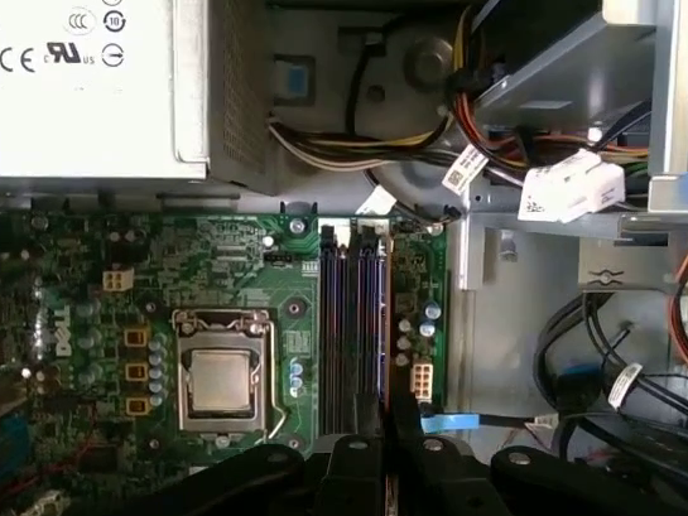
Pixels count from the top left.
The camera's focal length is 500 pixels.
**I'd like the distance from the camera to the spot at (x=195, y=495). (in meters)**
0.090 meters

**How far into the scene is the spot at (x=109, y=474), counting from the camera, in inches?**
10.6 inches

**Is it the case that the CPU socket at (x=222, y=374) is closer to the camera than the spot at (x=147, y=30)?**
no

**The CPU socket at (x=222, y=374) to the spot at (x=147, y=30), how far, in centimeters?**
18.6 centimeters

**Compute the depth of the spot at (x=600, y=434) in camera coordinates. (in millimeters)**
271 millimeters

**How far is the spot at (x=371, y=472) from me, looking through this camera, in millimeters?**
99 millimeters

